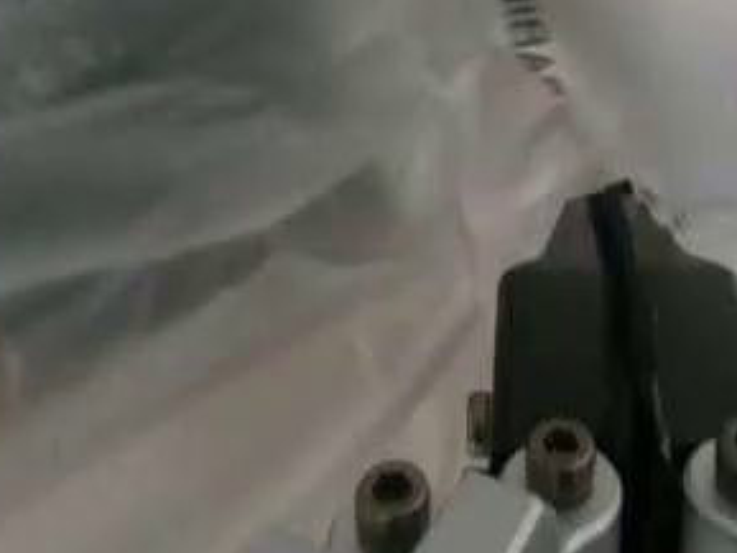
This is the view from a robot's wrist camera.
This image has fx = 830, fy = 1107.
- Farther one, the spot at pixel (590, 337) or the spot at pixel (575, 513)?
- the spot at pixel (590, 337)
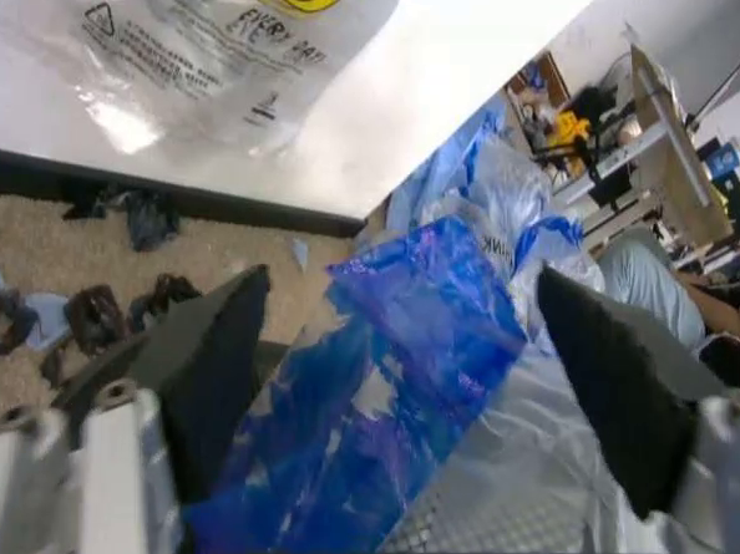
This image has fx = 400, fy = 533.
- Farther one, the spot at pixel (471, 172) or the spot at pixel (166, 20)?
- the spot at pixel (471, 172)
